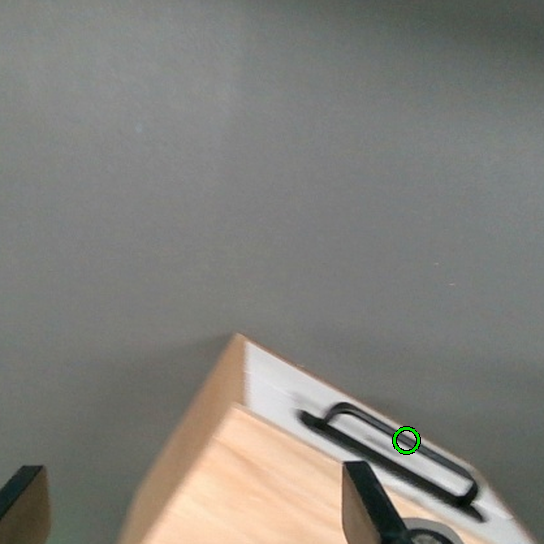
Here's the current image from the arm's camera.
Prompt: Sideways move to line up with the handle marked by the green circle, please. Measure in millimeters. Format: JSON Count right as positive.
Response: {"right_mm": 169}

